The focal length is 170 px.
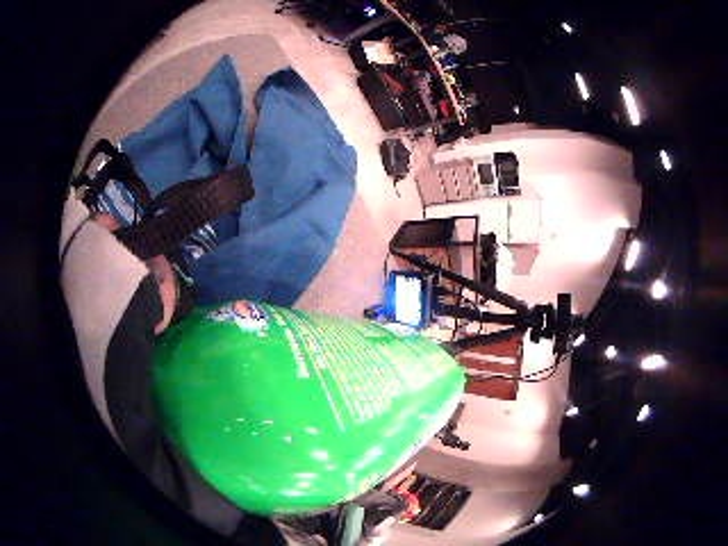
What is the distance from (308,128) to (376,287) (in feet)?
1.103

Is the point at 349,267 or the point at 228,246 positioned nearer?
the point at 228,246

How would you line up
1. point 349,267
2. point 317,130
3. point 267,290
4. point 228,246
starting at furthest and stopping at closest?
point 349,267 → point 317,130 → point 267,290 → point 228,246

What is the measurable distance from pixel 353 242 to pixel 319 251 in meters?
0.147

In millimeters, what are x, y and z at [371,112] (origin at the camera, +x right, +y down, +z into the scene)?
(22, -1344, 1212)

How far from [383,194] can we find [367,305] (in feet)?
3.826

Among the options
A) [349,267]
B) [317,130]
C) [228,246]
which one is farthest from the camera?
[349,267]

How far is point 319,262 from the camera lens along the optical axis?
0.627ft

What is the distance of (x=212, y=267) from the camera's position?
0.096 m

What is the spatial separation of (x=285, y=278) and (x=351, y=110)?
145.8 cm

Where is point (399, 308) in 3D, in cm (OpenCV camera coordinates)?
(7.4, 11.3, 41.3)

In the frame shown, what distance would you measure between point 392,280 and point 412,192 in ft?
5.298

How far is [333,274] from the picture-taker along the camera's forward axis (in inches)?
11.48

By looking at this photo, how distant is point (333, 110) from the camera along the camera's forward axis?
88.6 cm

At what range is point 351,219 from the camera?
32.0cm

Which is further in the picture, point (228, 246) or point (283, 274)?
point (283, 274)

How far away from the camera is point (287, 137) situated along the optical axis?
165 mm

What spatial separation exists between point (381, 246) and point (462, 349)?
0.307 meters

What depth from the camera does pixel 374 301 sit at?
39.1cm

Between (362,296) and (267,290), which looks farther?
(362,296)

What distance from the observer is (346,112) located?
983 millimetres

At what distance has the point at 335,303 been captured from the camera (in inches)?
11.73

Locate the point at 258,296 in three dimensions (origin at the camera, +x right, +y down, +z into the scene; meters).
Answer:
(-0.103, 0.032, 0.140)
